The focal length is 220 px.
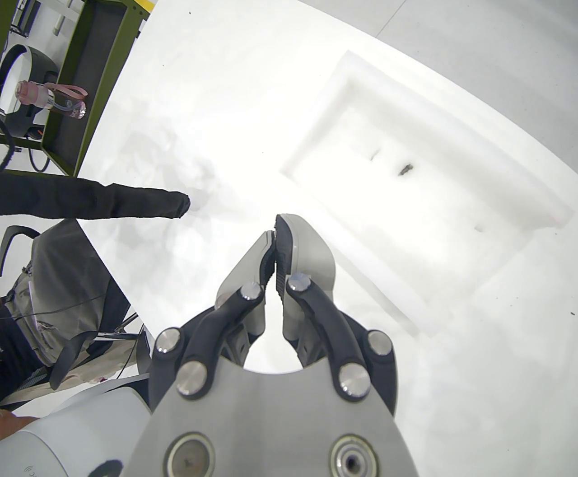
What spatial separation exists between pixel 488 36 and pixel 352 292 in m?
1.019

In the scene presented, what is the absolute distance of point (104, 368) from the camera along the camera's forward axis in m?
0.783

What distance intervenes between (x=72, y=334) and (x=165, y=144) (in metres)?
0.732

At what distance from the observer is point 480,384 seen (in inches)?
8.57

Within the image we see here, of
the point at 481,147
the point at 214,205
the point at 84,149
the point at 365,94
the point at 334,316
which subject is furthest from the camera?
the point at 84,149

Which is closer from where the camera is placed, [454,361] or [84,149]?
[454,361]

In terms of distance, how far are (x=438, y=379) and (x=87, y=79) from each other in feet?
4.356

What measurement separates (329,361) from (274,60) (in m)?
0.354

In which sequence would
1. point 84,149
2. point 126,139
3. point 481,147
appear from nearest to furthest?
point 481,147 < point 126,139 < point 84,149

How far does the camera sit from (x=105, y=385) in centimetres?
46.9

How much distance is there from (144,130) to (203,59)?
169 millimetres

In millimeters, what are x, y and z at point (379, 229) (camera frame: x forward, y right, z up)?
(243, 111, 1)

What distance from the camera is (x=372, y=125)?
0.235m

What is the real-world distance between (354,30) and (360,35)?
1.0cm

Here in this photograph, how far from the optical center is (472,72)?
632 mm

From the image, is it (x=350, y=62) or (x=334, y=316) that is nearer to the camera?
(x=334, y=316)

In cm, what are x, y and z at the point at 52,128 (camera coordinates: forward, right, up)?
(84.3, -98.5, 43.7)

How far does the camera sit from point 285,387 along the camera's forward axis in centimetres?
5.8

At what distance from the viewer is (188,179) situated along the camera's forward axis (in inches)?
14.07

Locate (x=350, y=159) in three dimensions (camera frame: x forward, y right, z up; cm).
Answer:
(24.9, 8.0, 8.3)

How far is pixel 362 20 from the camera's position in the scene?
0.731 m

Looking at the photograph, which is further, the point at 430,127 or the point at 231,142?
the point at 231,142

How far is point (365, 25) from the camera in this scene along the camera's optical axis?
72.9 centimetres
